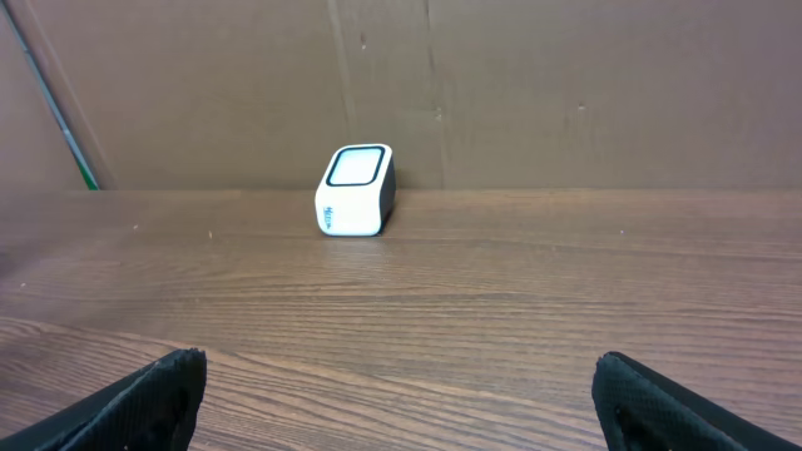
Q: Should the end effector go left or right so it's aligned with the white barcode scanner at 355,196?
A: left
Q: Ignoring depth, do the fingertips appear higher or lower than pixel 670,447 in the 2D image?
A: higher
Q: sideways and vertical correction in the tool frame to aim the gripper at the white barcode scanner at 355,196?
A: left 5.7 centimetres, down 11.2 centimetres
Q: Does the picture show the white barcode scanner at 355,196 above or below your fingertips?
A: above
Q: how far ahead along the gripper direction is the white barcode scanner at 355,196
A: 41.4 centimetres
